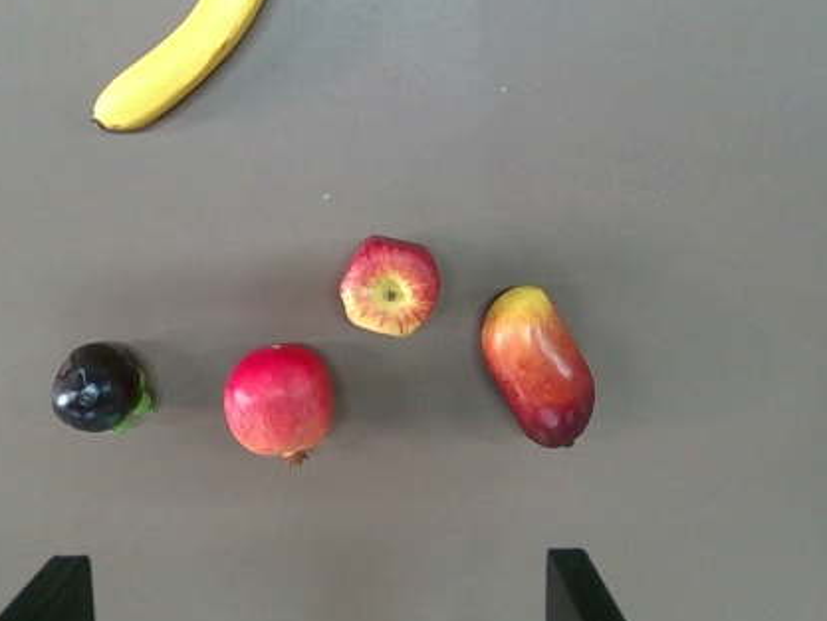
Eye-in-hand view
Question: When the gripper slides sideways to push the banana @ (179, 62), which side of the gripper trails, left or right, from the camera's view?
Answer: Right.

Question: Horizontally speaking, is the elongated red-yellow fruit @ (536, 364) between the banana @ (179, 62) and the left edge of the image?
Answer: No.

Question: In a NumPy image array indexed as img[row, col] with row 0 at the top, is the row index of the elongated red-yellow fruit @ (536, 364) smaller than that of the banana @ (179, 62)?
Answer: No.

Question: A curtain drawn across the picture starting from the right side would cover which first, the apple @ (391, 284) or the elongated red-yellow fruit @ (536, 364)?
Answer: The elongated red-yellow fruit.

